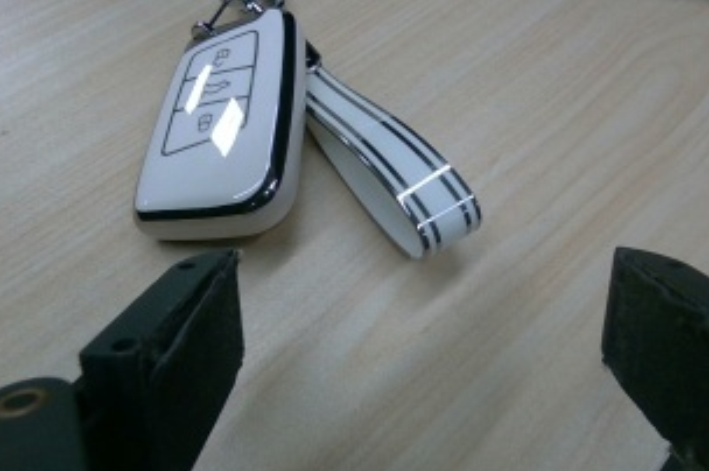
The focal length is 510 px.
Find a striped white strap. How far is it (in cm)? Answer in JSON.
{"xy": [397, 164], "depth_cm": 12.3}
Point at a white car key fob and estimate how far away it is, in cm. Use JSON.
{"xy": [222, 124], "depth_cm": 12.3}
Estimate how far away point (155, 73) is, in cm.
15.6
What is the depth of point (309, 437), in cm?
11.1
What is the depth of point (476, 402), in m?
0.117
